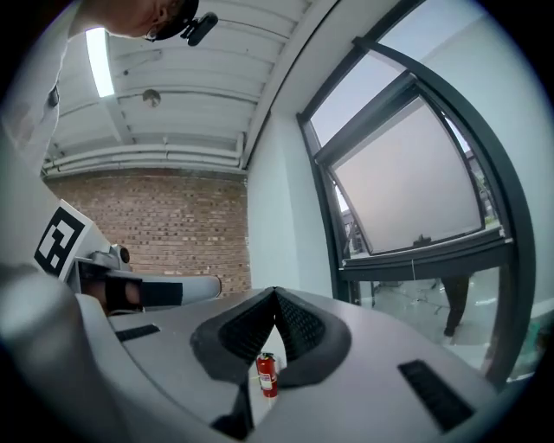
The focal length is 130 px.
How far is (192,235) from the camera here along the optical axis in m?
1.476

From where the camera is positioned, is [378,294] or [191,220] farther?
[191,220]

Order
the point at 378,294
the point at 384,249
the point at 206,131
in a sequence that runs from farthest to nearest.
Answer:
the point at 206,131, the point at 384,249, the point at 378,294

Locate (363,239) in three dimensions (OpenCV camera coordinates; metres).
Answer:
(0.673, 0.124, 0.903)

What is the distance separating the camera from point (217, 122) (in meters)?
1.414

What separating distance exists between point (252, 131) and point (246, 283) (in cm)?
193.3

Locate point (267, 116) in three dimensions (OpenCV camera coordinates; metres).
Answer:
(-0.101, -1.242, 1.281)

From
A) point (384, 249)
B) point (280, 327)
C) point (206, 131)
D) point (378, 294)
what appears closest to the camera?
point (280, 327)

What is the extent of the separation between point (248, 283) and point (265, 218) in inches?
37.48

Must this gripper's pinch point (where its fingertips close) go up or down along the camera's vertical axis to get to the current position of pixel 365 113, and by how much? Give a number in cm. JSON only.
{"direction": "up", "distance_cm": 67.2}

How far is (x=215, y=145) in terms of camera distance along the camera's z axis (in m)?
1.763

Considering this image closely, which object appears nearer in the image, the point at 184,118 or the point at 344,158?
the point at 344,158

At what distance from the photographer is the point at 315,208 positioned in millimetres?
863

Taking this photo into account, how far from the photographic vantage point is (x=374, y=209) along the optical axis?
0.794 meters

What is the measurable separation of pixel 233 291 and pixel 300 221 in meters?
1.297

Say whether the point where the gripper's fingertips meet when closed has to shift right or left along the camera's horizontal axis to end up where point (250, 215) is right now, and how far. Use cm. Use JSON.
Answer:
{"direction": "left", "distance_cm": 32.3}

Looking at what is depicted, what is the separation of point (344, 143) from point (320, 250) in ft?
2.345

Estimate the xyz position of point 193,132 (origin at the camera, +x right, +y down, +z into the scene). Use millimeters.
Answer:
(-1161, -1279, 1464)

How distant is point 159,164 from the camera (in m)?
1.433

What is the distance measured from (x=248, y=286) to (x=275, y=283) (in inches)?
32.32

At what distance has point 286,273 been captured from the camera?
2.612 feet

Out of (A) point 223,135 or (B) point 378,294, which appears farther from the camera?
(A) point 223,135

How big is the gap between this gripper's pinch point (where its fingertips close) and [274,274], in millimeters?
903

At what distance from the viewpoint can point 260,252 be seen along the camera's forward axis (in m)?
1.255

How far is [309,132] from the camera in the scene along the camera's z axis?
1.089 m

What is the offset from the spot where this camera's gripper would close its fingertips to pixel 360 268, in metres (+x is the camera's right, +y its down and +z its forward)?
(0.466, 0.193, 0.514)

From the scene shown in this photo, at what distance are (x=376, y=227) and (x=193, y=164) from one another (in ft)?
7.315
